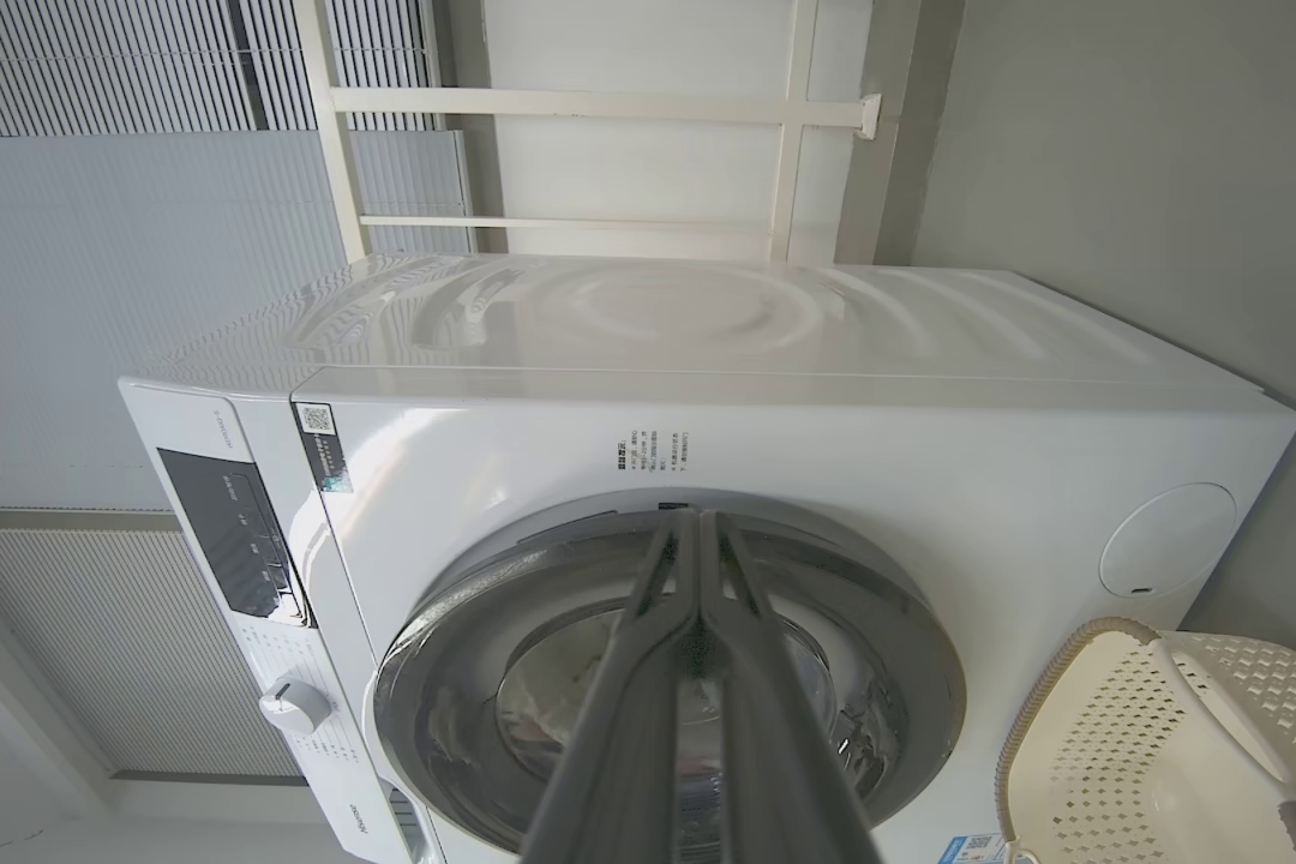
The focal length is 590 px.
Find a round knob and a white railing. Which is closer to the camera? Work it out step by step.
Round knob: at (294, 706), depth ≈ 40.9 cm
White railing: at (791, 112), depth ≈ 95.2 cm
Compare the depths: 40.9 < 95.2
Closer to the camera: round knob
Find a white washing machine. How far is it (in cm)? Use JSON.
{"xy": [433, 436], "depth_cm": 32.5}
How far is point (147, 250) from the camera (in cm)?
107.7
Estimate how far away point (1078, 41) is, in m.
0.60
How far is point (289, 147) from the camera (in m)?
1.01
